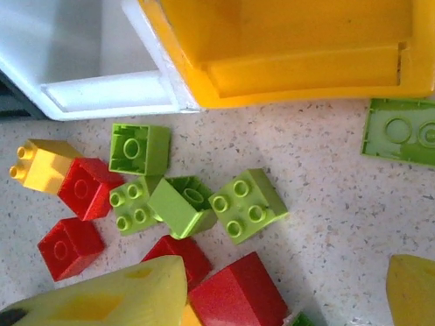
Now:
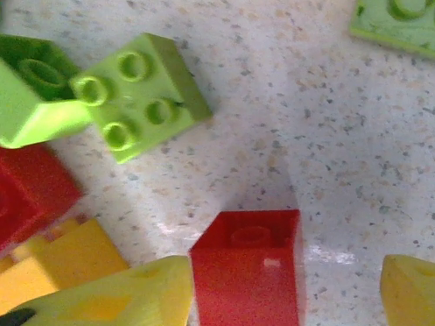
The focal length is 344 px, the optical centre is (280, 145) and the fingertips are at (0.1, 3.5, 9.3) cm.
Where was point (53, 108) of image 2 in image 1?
[201, 215]
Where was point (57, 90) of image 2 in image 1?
[201, 204]
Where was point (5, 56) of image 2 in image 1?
[176, 188]
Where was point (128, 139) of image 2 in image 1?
[240, 230]
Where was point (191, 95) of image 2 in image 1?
[274, 200]
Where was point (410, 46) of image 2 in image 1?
[401, 160]
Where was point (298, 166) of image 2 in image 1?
[346, 242]
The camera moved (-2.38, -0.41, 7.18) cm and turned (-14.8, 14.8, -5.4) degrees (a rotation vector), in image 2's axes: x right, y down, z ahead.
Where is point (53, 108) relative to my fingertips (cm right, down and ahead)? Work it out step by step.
Same point in image 1: (201, 215)
Lens distortion: small
Corrected for the turn = (201, 215) rotated by (14.8, -14.8, 5.4) degrees = (98, 114)
Shift in x = 98 − 53 = 45 px
Pixels from centre = 98 − 280 = -182 px
Depth = (focal length × move right − pixels from centre × move ahead) ÷ shift = (344 × (-2.38) − (-182) × 7.18) ÷ 45 = (-818.72 − (-1306.76)) ÷ 45 = 488.04 ÷ 45 = 10.8 cm
Right of the camera = (x − centre x) × depth ÷ focal length = (53 − 280) × 10.8 ÷ 344 = -7.1 cm
Down from the camera = (y − centre y) × depth ÷ focal length = (108 − 145) × 10.8 ÷ 344 = -1.2 cm
Offset = (right, down, depth) − fingertips = (-7.1, -1.2, 10.8) − (0.1, 3.5, 9.3) = (-7.2, -4.7, 1.5) cm
Between the fingers? no
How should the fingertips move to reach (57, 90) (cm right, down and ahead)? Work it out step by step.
Same point in image 1: (201, 204)
Lens distortion: small
Corrected for the turn = (201, 204) rotated by (14.8, -14.8, 5.4) degrees = (98, 103)
Shift in x = 98 − 57 = 41 px
Pixels from centre = 98 − 280 = -182 px
Depth = (focal length × move right − pixels from centre × move ahead) ÷ shift = (344 × (-2.38) − (-182) × 7.18) ÷ 41 = (-818.72 − (-1306.76)) ÷ 41 = 488.04 ÷ 41 = 11.9 cm
Right of the camera = (x − centre x) × depth ÷ focal length = (57 − 280) × 11.9 ÷ 344 = -7.7 cm
Down from the camera = (y − centre y) × depth ÷ focal length = (90 − 145) × 11.9 ÷ 344 = -1.9 cm
Offset = (right, down, depth) − fingertips = (-7.7, -1.9, 11.9) − (0.1, 3.5, 9.3) = (-7.8, -5.4, 2.6) cm
Between the fingers? no
